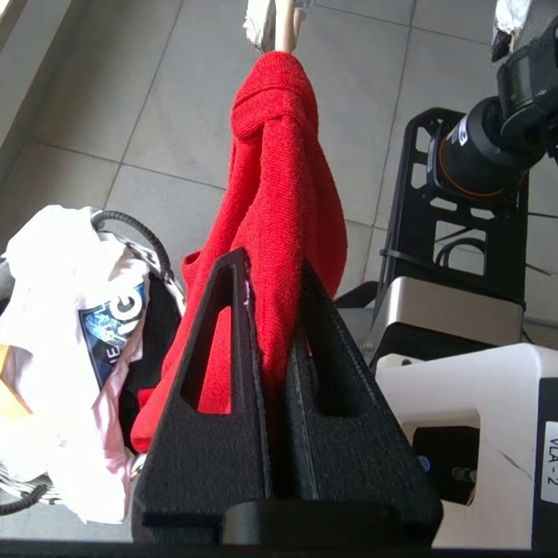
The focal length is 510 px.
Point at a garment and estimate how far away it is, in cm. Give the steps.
Pixel: (72, 320)
Edge pixels: (54, 484), (79, 210)
Apparent size = sqrt((79 - 54)^2 + (484 - 210)^2) = 275 px
Real size ≈ 39.3 cm
Depth = focal length * real size / apparent size = 510 * 39.3 / 275 = 72.9 cm
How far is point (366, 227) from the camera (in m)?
1.180
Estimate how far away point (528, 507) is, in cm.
26.5
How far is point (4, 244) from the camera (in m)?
1.167
